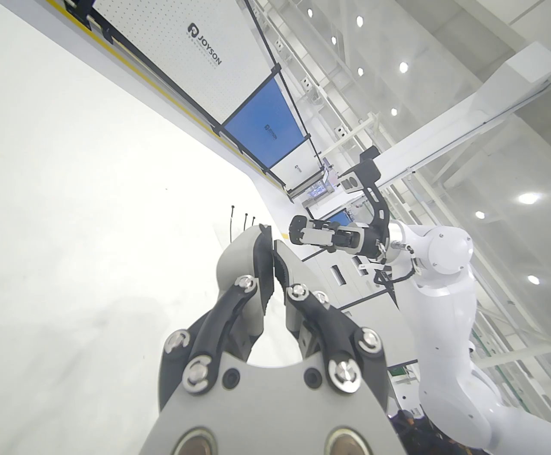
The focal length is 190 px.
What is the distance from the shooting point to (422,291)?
0.989 feet

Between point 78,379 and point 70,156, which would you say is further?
point 70,156

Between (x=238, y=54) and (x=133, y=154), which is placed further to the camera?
(x=238, y=54)

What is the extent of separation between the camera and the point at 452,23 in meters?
2.281

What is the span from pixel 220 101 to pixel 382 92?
340.2 cm

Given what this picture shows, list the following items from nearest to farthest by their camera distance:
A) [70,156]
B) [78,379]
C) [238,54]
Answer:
[78,379]
[70,156]
[238,54]

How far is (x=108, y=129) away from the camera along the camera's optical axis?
0.256 m

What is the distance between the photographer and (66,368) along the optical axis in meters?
0.131

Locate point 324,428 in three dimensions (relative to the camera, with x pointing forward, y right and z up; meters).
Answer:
(0.048, 0.014, -0.050)

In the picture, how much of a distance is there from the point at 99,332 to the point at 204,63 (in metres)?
1.858

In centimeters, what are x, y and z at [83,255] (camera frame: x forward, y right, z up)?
(16.8, -16.1, -2.4)

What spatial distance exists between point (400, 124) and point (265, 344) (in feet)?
14.966

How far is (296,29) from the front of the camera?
4060mm

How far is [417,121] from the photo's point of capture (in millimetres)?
3230

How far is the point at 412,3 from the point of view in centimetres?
251.4

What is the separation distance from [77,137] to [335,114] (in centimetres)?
491.2

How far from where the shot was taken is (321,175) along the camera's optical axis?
372.7 cm
